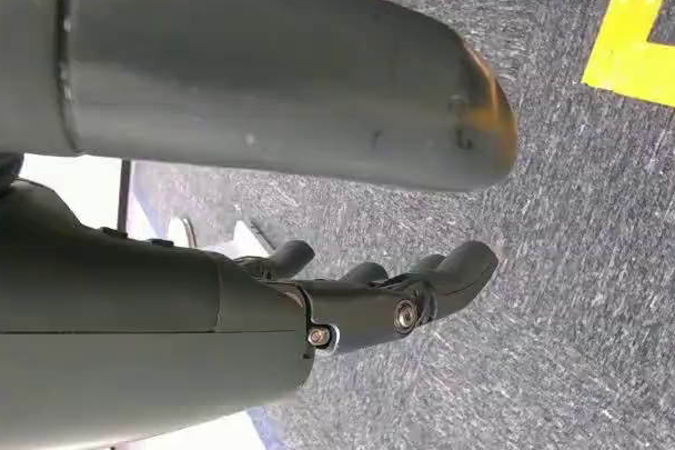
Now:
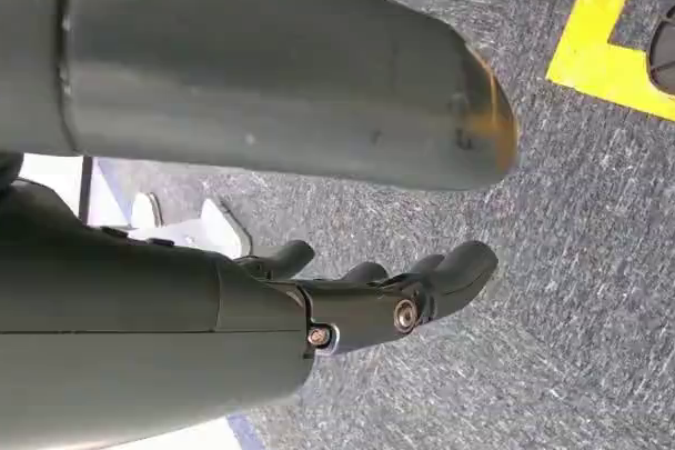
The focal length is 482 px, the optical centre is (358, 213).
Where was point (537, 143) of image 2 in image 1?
[576, 150]
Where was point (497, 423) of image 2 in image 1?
[546, 447]
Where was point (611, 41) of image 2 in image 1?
[650, 40]
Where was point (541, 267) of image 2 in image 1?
[586, 279]
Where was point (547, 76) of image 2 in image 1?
[583, 79]
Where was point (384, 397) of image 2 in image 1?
[424, 419]
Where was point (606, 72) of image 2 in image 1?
[647, 72]
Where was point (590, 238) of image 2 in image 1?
[638, 247]
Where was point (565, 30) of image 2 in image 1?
[600, 32]
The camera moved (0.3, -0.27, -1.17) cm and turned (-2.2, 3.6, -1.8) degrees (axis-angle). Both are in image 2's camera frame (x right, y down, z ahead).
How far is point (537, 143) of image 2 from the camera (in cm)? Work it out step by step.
In image 1: (576, 150)
Lens distortion: small
Corrected for the turn = (576, 150) rotated by (2.2, -3.6, 1.8) degrees = (544, 139)
Parallax in x = 544 - 537 = 7 px, too small to triangulate
Depth by eye ≈ 51.5 cm
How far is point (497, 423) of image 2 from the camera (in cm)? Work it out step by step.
In image 1: (546, 447)
Lens distortion: small
Corrected for the turn = (546, 447) rotated by (2.2, -3.6, 1.8) degrees = (502, 425)
Parallax in x = 502 - 497 = 5 px, too small to triangulate
Depth by eye ≈ 55.6 cm
